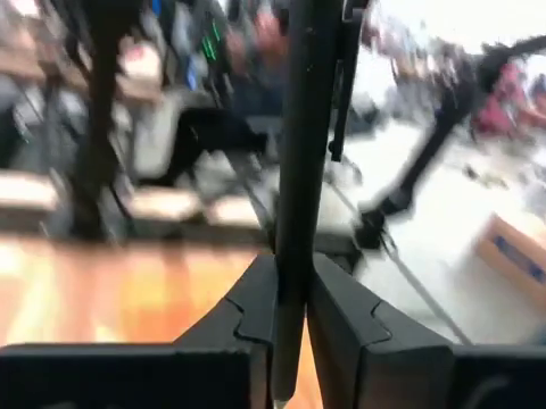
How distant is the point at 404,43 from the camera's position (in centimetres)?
419.9

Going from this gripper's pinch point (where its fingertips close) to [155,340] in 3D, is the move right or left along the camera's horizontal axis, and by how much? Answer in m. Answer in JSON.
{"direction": "left", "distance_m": 0.174}

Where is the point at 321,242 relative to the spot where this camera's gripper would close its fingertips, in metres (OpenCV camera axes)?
(0.103, 0.067, 0.738)

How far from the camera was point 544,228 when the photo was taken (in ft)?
9.800

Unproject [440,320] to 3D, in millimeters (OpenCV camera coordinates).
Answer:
(1016, 708, 2240)

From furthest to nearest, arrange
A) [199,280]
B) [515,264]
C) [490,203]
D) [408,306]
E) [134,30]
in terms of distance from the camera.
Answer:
[490,203] > [515,264] > [408,306] > [199,280] > [134,30]

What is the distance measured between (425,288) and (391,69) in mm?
2608

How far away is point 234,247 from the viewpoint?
760mm

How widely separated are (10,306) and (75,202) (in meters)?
0.189

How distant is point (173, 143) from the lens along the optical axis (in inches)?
25.46

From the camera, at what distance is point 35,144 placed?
85.86 inches

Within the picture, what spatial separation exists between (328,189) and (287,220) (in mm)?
3570

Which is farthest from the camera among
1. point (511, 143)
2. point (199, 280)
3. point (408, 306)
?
point (511, 143)

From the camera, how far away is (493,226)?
3074 mm

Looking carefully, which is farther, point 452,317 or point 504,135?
point 504,135

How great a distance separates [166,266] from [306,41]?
0.624m

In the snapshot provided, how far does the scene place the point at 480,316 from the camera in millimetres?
2405

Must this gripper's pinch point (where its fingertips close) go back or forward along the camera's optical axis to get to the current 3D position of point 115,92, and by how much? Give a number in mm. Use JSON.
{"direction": "forward", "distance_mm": 401}

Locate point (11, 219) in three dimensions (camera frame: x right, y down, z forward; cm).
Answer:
(-44.9, 2.6, 61.7)

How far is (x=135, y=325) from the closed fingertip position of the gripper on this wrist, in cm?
48.7

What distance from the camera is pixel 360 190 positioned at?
11.989ft

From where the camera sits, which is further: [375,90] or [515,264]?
[375,90]

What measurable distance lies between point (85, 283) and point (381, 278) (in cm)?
218.6

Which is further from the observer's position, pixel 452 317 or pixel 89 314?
pixel 452 317

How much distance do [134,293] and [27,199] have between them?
308 mm

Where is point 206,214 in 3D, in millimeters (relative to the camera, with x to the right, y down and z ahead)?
(-146, 21, 804)

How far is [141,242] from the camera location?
686 mm
